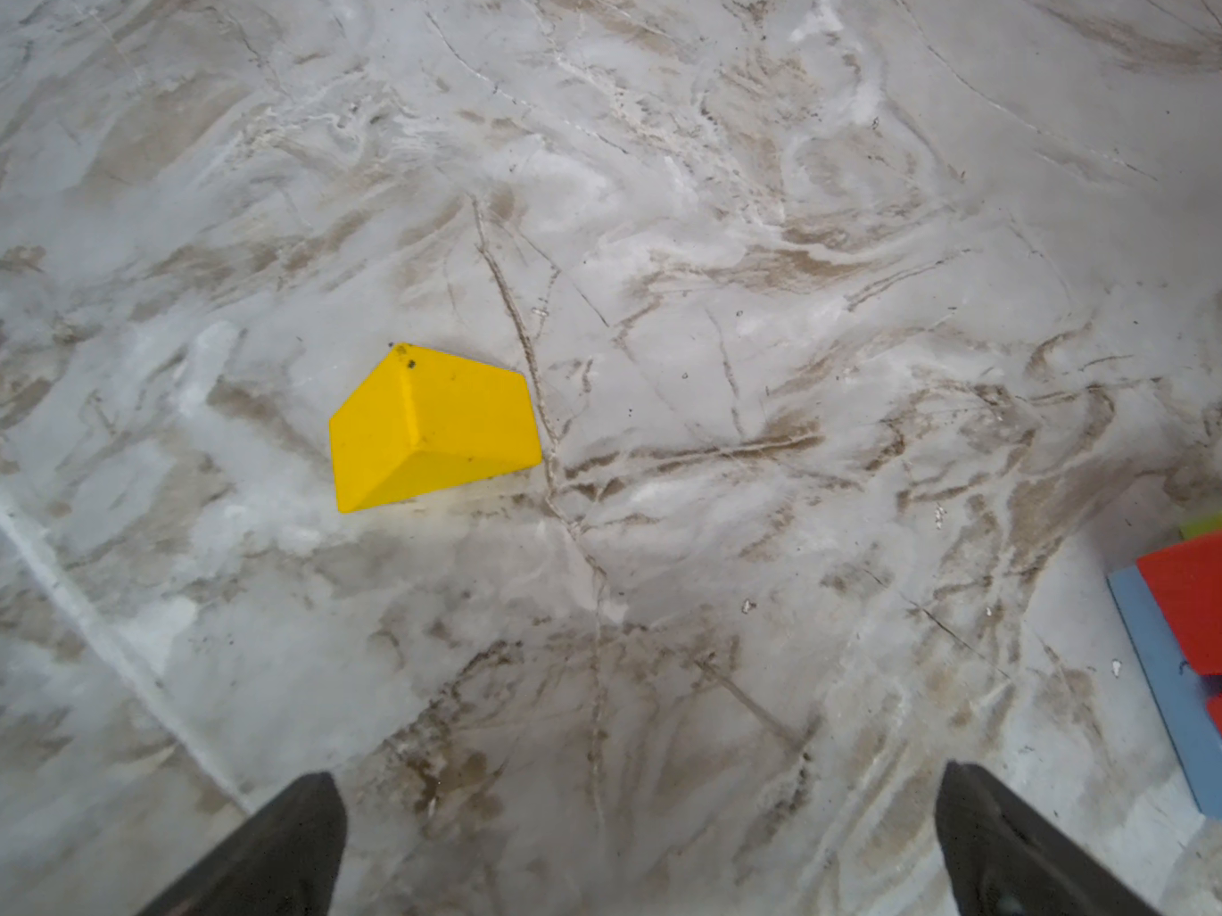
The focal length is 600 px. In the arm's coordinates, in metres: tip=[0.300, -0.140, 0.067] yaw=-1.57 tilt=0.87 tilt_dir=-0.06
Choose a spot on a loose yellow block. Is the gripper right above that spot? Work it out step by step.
Loose yellow block: pixel (433, 423)
Going straight down, the gripper lands at: (622, 788)
Gap right in the picture ≈ -0.050 m
Gap up in the picture ≈ 0.080 m
Picture right, in the arm's axes = (cos(yaw), sin(yaw)) = (cos(-1.57), sin(-1.57)) = (0.001, -1.000)
Picture up, in the arm's axes = (-sin(yaw), cos(yaw)) = (1.000, 0.001)
Move = gap right × picture right + gap up × picture up = -0.050 × (0.001, -1.000) + 0.080 × (1.000, 0.001) = (0.080, 0.050) m
Target = tip + move = (0.300, -0.140) + (0.080, 0.050) = (0.380, -0.090) m
Distance to move = √(0.080² + 0.050²) = 0.094 m
Lined up (within 0.02 m)? 0.094 ≥ 0.02, so no
